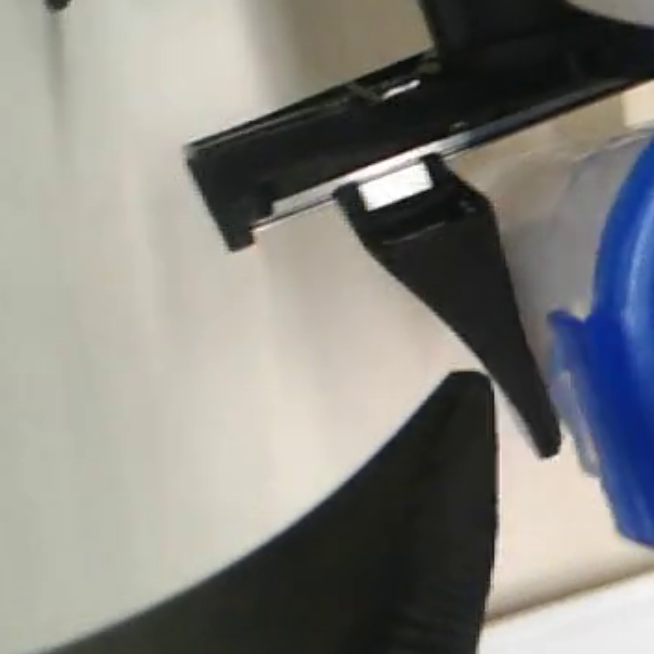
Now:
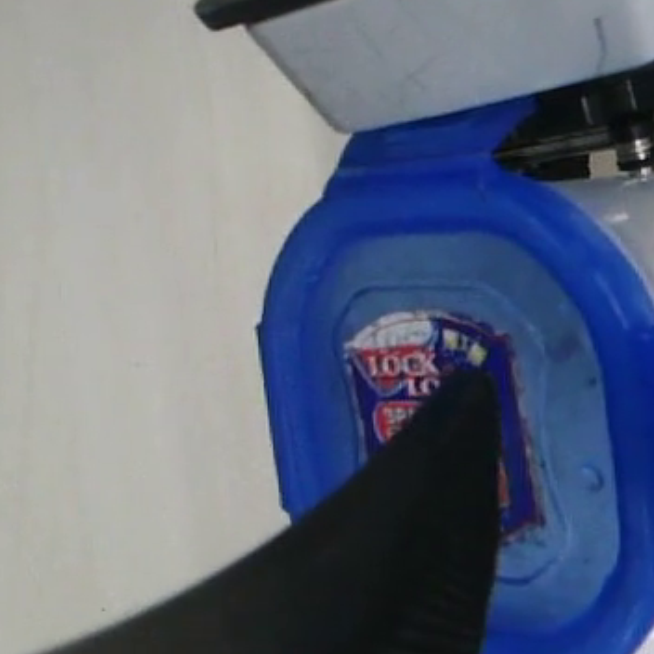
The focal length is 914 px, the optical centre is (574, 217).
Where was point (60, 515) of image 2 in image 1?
out of view
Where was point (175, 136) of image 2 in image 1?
out of view
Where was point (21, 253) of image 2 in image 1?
out of view
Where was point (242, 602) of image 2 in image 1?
on the gripper
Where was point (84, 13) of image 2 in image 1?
out of view
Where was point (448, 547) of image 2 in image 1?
on the gripper
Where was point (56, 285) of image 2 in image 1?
out of view
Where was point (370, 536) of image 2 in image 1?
on the gripper
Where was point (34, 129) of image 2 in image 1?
out of view
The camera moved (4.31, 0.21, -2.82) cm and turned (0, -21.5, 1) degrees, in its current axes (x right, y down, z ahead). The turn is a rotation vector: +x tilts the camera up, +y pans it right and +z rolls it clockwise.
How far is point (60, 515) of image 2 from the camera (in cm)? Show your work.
Same point in image 1: out of view, so can't triangulate
Depth by eye ≈ 30.3 cm
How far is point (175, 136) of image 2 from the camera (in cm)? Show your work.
Same point in image 1: out of view, so can't triangulate
Depth by eye ≈ 30.4 cm
